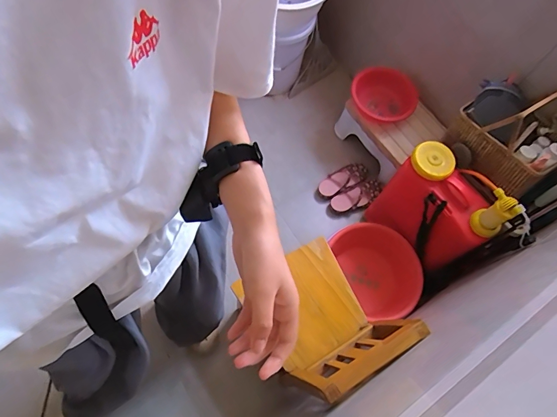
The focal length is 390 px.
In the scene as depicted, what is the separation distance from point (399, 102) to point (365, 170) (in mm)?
296

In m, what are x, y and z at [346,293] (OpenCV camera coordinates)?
(0.197, 0.245, 1.122)

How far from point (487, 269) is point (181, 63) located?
104.7 centimetres

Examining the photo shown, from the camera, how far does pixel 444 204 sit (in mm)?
1164

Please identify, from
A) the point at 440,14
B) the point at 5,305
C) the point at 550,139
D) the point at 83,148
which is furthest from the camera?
the point at 440,14

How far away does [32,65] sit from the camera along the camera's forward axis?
21.5 cm

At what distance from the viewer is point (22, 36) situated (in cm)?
20.0

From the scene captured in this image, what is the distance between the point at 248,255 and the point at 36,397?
4.108ft

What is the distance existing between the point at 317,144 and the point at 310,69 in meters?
0.370

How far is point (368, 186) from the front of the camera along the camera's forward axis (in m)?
1.594

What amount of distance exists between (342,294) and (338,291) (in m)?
0.014

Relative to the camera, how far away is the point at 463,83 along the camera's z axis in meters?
1.380

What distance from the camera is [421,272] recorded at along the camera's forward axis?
1.365m

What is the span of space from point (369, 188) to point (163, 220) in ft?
4.270

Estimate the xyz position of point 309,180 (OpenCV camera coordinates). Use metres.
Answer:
(0.130, -0.117, 1.613)

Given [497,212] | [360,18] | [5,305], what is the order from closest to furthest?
[5,305] → [497,212] → [360,18]

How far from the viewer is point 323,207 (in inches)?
61.15

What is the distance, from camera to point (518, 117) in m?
1.038

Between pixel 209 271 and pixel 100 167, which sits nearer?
pixel 100 167

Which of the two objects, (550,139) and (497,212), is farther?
(550,139)

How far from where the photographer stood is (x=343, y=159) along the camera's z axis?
65.64 inches

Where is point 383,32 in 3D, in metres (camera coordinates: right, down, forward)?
(0.431, -0.725, 1.606)

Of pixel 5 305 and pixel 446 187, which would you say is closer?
pixel 5 305
